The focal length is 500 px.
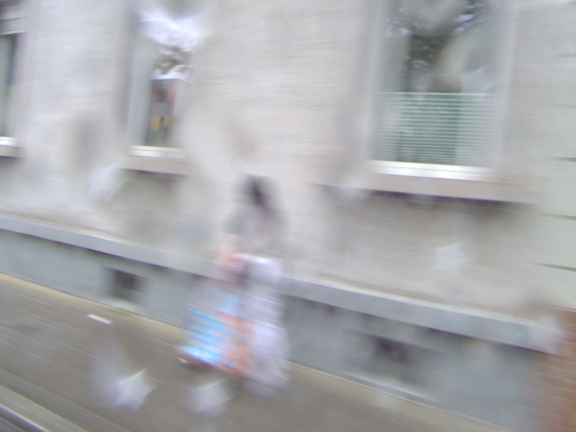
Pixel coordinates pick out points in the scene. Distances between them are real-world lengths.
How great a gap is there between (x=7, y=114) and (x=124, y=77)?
9.77ft

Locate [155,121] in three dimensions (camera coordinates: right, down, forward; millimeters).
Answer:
(-1648, -1132, 6284)

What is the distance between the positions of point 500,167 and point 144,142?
421 cm

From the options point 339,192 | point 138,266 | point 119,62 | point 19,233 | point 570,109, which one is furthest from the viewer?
point 19,233

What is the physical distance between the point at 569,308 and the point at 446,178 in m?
1.29

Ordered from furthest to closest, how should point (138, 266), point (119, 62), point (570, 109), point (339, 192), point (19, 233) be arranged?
point (19, 233) > point (119, 62) > point (138, 266) > point (339, 192) > point (570, 109)

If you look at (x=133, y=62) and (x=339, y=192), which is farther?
(x=133, y=62)

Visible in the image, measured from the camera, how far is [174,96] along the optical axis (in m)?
8.29

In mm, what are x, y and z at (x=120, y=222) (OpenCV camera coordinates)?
(-1865, 64, 5650)

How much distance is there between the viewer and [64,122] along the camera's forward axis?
6.32 metres

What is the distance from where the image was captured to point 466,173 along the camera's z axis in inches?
152

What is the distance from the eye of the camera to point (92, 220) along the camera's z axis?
5908 millimetres

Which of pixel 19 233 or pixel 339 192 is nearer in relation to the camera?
pixel 339 192

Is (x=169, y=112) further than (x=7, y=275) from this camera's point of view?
Yes

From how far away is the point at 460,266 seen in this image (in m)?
3.64

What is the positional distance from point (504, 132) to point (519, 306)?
1.19 meters

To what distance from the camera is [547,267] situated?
3.33 metres

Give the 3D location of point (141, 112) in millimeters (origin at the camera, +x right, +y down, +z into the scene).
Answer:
(-1730, -1174, 5971)

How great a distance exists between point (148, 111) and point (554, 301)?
4850 millimetres

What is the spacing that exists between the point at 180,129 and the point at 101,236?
3.18m

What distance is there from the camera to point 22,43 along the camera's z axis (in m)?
6.87

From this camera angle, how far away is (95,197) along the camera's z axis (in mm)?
5917

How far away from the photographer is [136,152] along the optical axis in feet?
19.4
